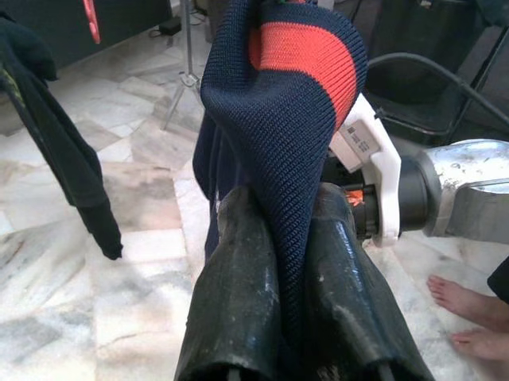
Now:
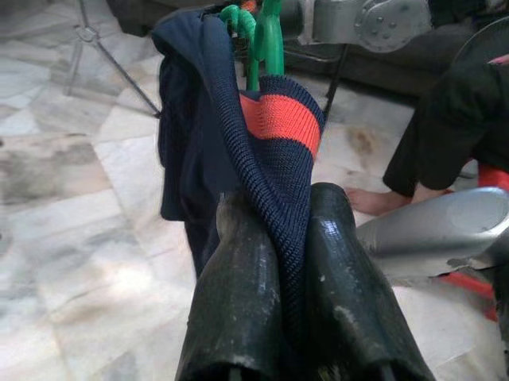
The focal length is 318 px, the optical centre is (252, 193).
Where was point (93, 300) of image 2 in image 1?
[138, 345]
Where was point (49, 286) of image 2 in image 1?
[104, 319]
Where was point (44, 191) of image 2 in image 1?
[123, 220]
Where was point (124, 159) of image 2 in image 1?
[199, 200]
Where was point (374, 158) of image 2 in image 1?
[477, 245]
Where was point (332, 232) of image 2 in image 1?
on the gripper
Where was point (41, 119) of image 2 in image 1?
[136, 149]
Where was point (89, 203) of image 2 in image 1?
[158, 240]
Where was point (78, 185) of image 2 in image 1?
[152, 219]
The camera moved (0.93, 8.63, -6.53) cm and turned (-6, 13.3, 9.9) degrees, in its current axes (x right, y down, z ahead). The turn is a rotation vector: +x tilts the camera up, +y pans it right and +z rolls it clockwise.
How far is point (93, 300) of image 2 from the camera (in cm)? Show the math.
Same point in image 1: (138, 345)
Lens distortion: small
Corrected for the turn = (138, 345) rotated by (6, -13.3, -9.9) degrees = (82, 344)
Disparity in y = 344 - 300 = 44 px
Pixels from centre = 344 - 193 = 151 px
Depth = (focal length * move down - pixels from centre * move ahead) / disparity = (318 * 8.63 - 151 * (-6.53)) / 44 = (2744.34 - (-986.03)) / 44 = 3730.37 / 44 = 84.8 cm
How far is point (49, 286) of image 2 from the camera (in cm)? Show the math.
Same point in image 1: (104, 319)
Lens distortion: small
Corrected for the turn = (104, 319) rotated by (6, -13.3, -9.9) degrees = (36, 329)
Disparity in y = 329 - 286 = 43 px
Pixels from centre = 329 - 193 = 136 px
Depth = (focal length * move down - pixels from centre * move ahead) / disparity = (318 * 8.63 - 136 * (-6.53)) / 43 = (2744.34 - (-888.08)) / 43 = 3632.42 / 43 = 84.5 cm
